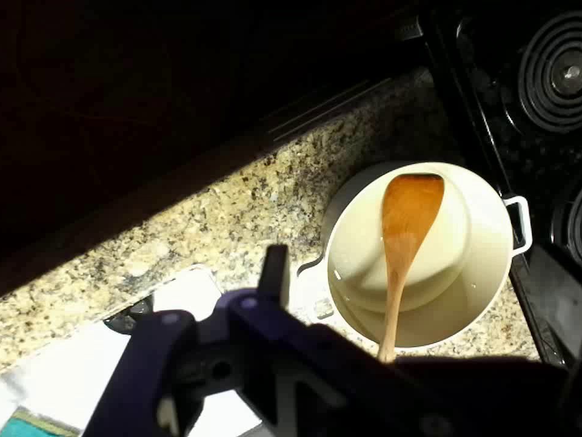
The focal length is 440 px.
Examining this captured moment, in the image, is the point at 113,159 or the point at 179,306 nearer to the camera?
the point at 179,306

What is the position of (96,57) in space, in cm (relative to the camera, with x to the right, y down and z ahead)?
(-55.4, -46.1, 133.3)

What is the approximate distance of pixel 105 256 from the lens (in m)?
0.60

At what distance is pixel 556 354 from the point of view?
27.53 inches

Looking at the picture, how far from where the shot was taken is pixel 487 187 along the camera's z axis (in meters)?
0.51

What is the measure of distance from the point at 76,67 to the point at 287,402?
4.776 feet

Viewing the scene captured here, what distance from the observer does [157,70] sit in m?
1.36

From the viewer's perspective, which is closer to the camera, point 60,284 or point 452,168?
point 452,168

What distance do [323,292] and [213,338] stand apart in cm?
54.5

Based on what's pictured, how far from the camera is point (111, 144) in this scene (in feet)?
4.56

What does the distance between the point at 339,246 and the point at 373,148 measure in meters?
0.14

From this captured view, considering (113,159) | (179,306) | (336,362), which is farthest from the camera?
(113,159)

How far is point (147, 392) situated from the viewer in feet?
0.29

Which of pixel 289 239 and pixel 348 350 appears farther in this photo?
pixel 289 239

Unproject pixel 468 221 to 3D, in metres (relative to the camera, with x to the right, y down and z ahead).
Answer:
(0.257, 0.005, 0.622)

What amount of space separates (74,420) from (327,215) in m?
0.61

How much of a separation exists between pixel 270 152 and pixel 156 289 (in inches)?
9.52

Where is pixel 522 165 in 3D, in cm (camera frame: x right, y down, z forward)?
(30.7, -7.0, 56.5)

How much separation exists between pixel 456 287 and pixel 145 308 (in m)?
0.47

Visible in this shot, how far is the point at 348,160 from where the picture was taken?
0.60m

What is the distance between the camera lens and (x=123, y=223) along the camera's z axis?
0.61 metres

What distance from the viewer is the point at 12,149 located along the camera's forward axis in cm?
136.4

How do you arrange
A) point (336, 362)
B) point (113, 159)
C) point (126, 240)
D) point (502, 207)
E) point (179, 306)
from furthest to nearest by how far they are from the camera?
point (113, 159), point (179, 306), point (126, 240), point (502, 207), point (336, 362)
